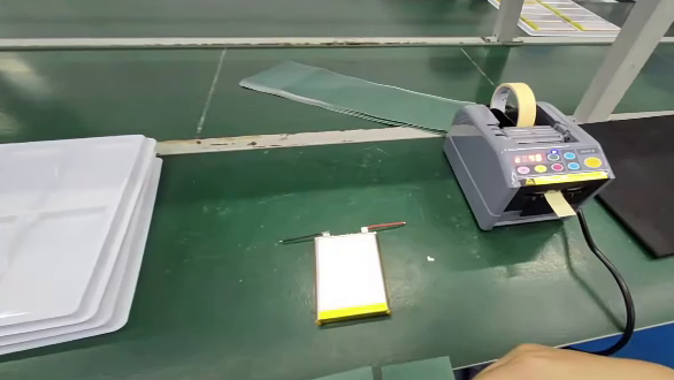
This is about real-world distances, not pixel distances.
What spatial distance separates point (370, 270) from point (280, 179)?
218 millimetres

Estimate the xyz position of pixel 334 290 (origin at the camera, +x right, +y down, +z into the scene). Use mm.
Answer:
(-1, 127, 350)

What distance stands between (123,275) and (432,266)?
298 millimetres

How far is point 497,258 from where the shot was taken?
1.215ft

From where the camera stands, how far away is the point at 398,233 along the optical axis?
0.416 meters

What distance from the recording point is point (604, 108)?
0.510 meters

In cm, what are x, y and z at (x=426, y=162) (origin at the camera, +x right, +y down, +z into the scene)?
(12.9, -5.3, 51.4)

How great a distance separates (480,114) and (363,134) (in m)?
0.229

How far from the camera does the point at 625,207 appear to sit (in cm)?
38.4

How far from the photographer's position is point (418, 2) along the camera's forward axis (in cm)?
136.9

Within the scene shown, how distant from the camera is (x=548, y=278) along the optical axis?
345mm

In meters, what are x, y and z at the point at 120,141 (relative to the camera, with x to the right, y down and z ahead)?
(-0.243, -0.072, 0.517)

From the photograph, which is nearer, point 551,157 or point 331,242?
point 551,157

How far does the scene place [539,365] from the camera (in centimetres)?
17.6

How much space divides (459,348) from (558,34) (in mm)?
1054

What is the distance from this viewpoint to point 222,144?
58.6 centimetres

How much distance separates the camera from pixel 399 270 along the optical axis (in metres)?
0.376

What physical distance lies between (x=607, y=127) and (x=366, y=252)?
52.3cm

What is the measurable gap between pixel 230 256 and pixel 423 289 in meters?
0.209
